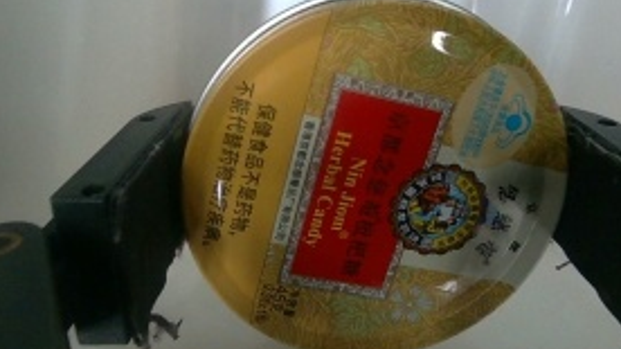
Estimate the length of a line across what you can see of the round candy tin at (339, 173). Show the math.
Actual span: about 6.6 cm
Endpoints: (185, 173), (563, 173)
Span in the image = 563 - 185 = 378 px
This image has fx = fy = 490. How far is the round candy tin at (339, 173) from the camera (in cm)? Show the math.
Depth = focal length * actual span / span in the image = 490 * 6.6 / 378 = 8.6 cm
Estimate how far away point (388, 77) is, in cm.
7.8
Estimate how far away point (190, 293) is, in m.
0.235
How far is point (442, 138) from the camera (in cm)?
8.1
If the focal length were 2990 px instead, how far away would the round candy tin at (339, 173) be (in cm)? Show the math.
Depth = focal length * actual span / span in the image = 2990 * 6.6 / 378 = 52.2 cm
